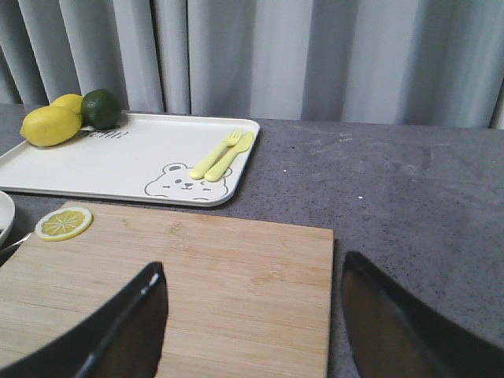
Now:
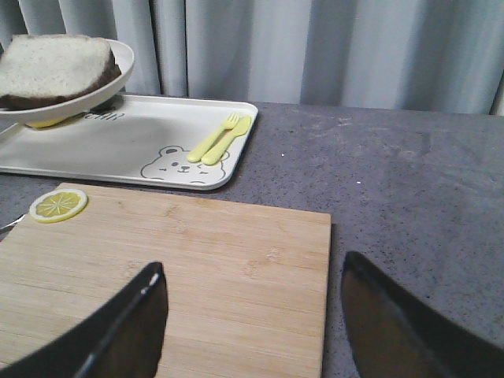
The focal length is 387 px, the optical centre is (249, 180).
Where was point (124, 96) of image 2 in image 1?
[128, 114]
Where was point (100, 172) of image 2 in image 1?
[104, 190]
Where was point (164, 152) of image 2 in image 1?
[168, 169]
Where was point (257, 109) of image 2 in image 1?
[259, 126]
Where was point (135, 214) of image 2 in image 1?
[139, 232]
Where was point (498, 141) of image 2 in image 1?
[498, 154]
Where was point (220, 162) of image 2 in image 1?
[222, 179]
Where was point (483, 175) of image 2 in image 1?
[484, 189]
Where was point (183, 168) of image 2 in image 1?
[186, 185]
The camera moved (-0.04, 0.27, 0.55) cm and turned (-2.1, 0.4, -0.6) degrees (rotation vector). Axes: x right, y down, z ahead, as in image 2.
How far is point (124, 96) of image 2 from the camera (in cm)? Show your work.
Same point in image 1: (128, 114)
Lens distortion: small
Without the rotation = (128, 114) rotated by (2.1, -0.4, 0.6) degrees = (125, 98)
Disparity in y = 98 - 96 = 2 px, too small to triangulate
Estimated depth: about 72.6 cm
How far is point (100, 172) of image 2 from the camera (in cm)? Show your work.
Same point in image 1: (104, 190)
Lens distortion: small
Without the rotation = (104, 190) rotated by (2.1, -0.4, 0.6) degrees = (101, 174)
Disparity in y = 174 - 172 = 2 px, too small to triangulate
Estimated depth: about 52.0 cm
